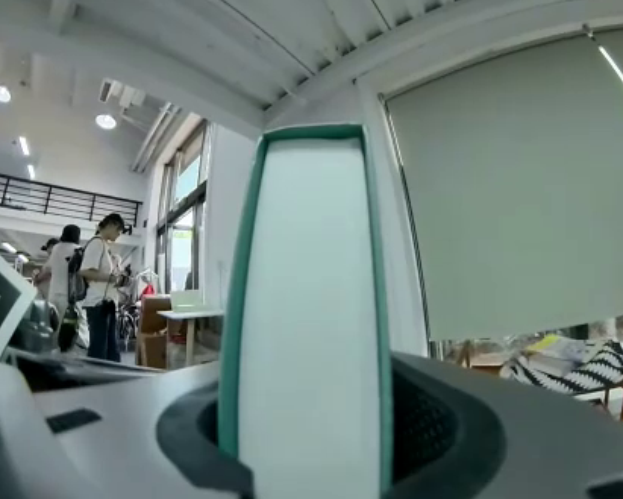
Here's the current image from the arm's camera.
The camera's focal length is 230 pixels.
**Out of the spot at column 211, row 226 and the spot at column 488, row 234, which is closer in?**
The spot at column 488, row 234 is closest.

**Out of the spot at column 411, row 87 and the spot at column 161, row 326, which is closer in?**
The spot at column 411, row 87 is closest.

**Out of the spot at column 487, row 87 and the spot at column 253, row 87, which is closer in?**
The spot at column 487, row 87 is closest.

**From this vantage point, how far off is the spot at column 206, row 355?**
Around 1.56 m.

